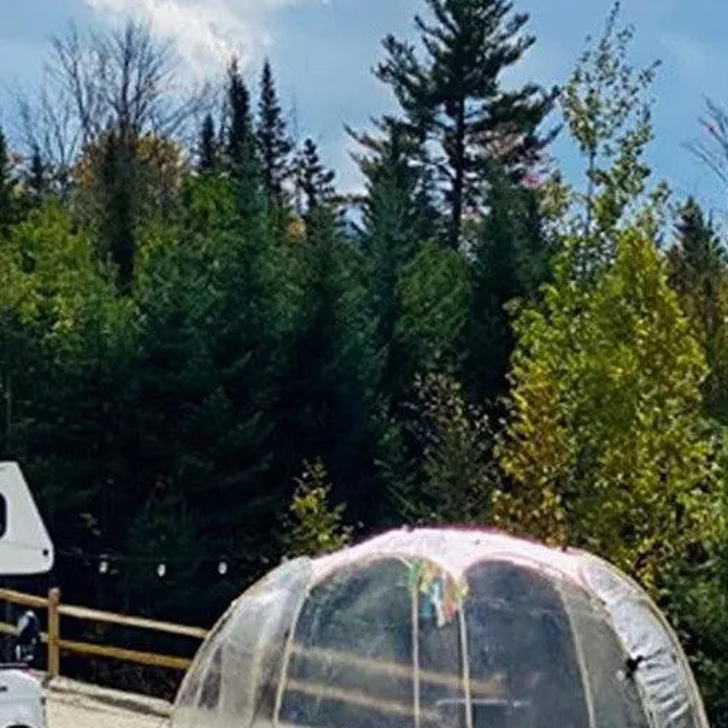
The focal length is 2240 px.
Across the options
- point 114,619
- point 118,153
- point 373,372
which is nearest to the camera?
point 114,619

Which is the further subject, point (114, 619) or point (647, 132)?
point (647, 132)

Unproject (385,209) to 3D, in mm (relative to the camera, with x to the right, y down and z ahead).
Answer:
(440, -3196, 46247)

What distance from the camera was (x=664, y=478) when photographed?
1303 inches

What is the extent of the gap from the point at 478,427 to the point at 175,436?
584 cm

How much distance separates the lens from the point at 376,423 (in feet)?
128

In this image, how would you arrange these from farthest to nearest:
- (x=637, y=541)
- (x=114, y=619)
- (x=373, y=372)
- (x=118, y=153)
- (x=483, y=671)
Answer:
(x=118, y=153) > (x=373, y=372) > (x=637, y=541) > (x=114, y=619) > (x=483, y=671)

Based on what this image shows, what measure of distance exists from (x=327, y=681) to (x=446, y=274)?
3071cm

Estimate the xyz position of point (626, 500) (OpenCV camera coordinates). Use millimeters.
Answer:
(3760, 1950, 32444)

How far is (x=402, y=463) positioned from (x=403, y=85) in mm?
24779

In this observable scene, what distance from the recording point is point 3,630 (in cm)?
2705

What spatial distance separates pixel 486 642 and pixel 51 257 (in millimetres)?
33419

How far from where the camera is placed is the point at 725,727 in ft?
106

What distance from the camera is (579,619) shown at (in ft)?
46.7

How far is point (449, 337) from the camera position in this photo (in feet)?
140

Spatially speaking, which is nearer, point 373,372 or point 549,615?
point 549,615

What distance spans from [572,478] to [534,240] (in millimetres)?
15090

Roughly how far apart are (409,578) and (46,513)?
25.1 meters

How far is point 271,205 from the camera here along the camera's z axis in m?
53.6

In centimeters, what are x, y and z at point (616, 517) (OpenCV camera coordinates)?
(362, 220, 3248)

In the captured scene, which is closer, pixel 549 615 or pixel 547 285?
pixel 549 615

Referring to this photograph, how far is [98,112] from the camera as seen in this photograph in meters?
64.2

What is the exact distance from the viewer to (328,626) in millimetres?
15039
